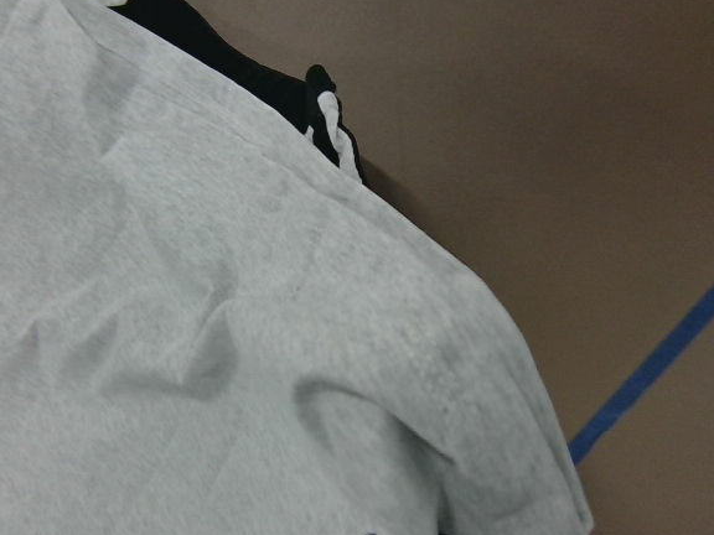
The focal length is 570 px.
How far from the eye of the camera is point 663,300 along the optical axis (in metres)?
0.281

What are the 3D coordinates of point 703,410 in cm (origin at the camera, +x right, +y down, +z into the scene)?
(16.8, 6.9, 27.7)

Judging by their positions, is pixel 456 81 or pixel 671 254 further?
pixel 456 81

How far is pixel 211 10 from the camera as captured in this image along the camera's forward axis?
32.9 cm

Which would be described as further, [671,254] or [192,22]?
[192,22]

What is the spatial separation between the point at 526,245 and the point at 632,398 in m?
0.091

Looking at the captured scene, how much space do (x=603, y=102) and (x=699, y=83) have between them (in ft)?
0.148

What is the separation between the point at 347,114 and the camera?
314 millimetres

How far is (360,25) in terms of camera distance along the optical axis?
31.2cm

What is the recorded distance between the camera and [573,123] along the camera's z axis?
289mm

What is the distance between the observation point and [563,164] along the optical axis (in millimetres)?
291

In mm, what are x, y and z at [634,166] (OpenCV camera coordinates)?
(137, -50, 283)

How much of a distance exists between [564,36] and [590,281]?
126mm

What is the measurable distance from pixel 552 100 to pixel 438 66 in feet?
0.203

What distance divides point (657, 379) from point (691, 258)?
0.062 metres

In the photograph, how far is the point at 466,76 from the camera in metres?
0.300

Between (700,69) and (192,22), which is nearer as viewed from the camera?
(700,69)

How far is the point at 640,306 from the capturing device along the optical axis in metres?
0.283

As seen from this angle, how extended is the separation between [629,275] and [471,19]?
6.09 inches

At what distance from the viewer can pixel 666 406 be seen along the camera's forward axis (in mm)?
281

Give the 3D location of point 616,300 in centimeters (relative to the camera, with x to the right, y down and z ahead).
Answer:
(12.9, 1.6, 28.6)
